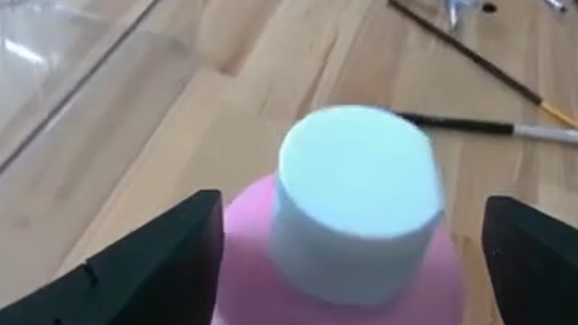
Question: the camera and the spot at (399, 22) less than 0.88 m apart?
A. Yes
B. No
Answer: A

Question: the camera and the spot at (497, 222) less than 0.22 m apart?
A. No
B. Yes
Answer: B

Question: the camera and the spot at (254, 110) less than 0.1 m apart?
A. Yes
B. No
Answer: B

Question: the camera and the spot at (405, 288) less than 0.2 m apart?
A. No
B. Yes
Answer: B

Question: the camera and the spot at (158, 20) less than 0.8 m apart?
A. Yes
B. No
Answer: A

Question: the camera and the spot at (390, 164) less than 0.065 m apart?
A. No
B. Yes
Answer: A

